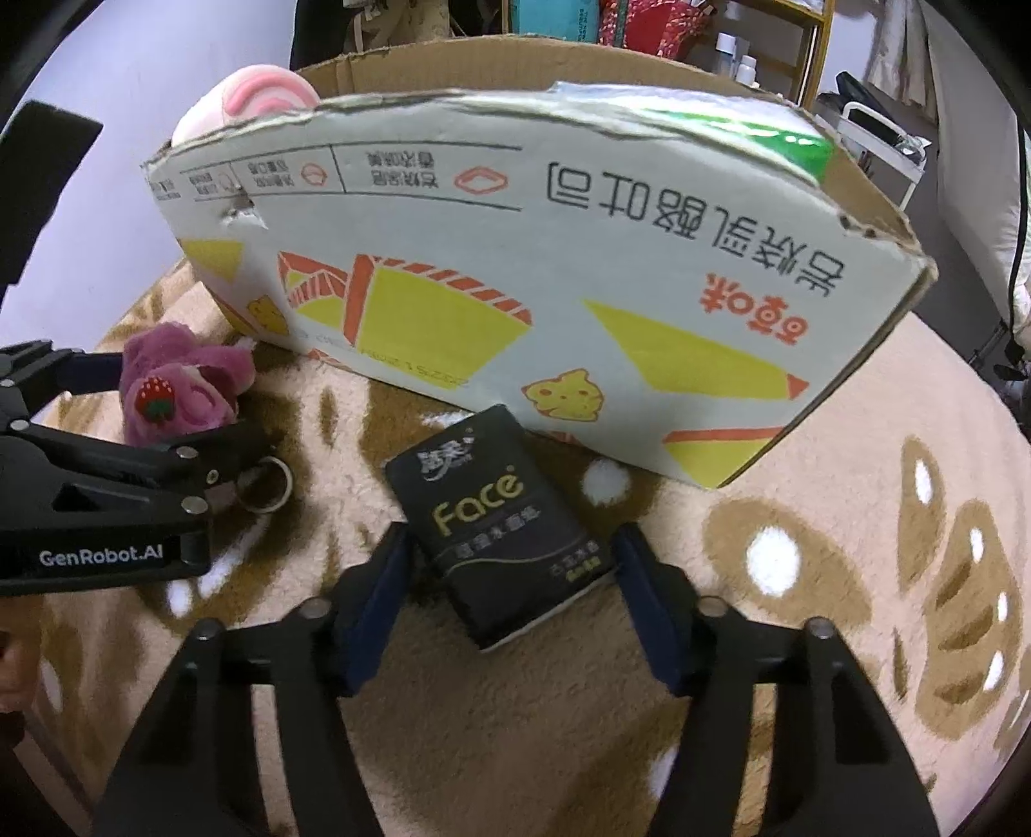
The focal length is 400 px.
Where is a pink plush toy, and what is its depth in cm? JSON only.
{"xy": [177, 387], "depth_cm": 10.0}
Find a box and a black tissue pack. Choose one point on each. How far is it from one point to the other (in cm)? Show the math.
Box: at (474, 251), depth ≈ 8.0 cm
Black tissue pack: at (495, 530), depth ≈ 10.5 cm
Difference across the image ≈ 6.6 cm
Depth difference = 10.5 − 8.0 = 2.5 cm
Distance = √(difference across the image² + depth difference²) = √(6.6² + 2.5²) = 7.1 cm
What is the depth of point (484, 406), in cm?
13.9
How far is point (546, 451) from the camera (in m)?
0.143
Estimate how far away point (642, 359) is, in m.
0.091
